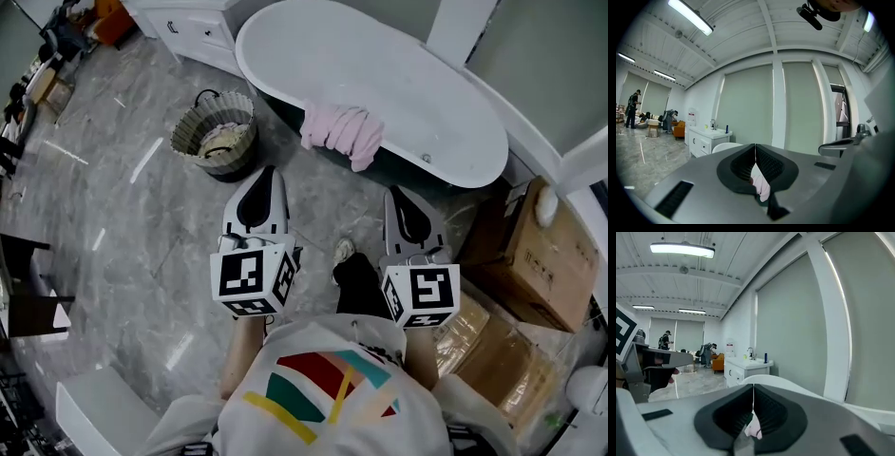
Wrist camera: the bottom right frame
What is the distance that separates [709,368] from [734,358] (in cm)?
249.8

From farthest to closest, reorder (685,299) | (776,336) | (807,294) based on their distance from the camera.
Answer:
(685,299) → (776,336) → (807,294)

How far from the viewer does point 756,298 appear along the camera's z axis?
2228 mm

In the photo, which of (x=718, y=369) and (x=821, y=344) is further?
(x=718, y=369)

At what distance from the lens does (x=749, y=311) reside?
2227mm

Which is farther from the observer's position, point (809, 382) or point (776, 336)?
point (776, 336)

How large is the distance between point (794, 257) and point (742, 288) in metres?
1.593

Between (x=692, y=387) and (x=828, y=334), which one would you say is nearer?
(x=828, y=334)

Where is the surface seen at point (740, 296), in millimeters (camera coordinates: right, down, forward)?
(-480, -1587, 2814)

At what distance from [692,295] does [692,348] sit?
2.911 metres

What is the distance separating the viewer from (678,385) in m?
1.803

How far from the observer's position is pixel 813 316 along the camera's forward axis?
1.041 meters

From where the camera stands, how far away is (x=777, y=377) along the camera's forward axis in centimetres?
121.6

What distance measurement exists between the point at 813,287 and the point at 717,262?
6.633 feet

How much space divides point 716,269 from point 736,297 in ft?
3.771

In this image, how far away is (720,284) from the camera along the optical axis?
236.5 cm

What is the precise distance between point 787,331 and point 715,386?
2.087m

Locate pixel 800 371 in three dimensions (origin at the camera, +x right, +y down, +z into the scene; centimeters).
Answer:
(61.4, 38.1, 117.5)

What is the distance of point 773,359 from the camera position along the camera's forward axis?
1645mm

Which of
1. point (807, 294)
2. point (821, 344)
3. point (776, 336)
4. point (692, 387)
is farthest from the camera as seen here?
point (692, 387)

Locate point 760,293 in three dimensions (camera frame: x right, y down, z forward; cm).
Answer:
(12.7, -124.8, 210.9)

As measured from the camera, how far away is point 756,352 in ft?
7.070

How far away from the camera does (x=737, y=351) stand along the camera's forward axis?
274.5 centimetres
